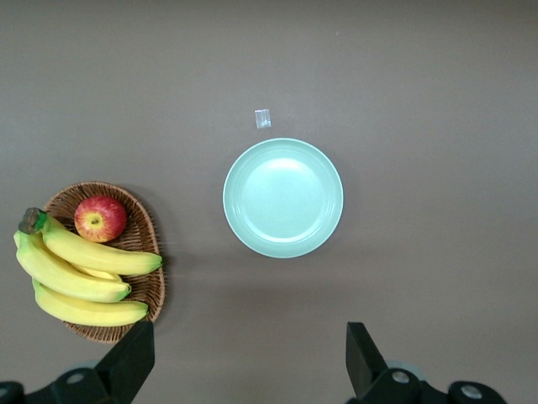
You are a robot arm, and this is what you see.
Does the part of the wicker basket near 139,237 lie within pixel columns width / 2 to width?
no

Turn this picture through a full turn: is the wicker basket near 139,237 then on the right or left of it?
left

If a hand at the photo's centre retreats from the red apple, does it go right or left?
right

